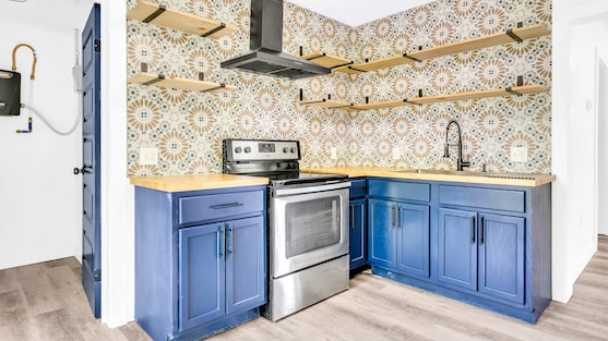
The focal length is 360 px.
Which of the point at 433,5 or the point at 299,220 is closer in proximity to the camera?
the point at 299,220

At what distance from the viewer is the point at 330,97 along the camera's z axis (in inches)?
147

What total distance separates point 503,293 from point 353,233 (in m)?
1.15

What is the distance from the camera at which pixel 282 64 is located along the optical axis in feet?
8.53

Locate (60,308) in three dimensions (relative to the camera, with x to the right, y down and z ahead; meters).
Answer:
(-1.68, 0.96, 2.51)

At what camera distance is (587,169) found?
3371mm

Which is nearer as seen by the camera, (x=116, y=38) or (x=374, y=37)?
(x=116, y=38)

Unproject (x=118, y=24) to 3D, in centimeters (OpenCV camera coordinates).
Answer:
(-114, -90, 226)

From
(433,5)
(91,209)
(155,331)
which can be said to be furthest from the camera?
(433,5)

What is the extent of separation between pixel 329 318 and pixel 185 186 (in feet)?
4.06

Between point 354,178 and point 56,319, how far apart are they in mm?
2287

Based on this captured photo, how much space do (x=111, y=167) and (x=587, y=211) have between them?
417 cm

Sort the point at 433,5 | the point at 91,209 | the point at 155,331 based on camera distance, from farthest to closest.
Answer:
the point at 433,5 → the point at 91,209 → the point at 155,331

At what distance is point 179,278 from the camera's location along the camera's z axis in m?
1.89

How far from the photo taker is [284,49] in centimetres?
332

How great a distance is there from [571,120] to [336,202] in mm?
1753

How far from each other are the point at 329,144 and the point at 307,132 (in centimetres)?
34

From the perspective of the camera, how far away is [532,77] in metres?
2.68

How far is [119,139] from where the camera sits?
2.25 meters

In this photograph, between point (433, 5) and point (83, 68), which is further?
point (433, 5)

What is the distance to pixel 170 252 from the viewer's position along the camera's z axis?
1871 millimetres

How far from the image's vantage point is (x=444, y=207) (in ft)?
8.42

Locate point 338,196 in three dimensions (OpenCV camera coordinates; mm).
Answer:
(261, 195, 2673)
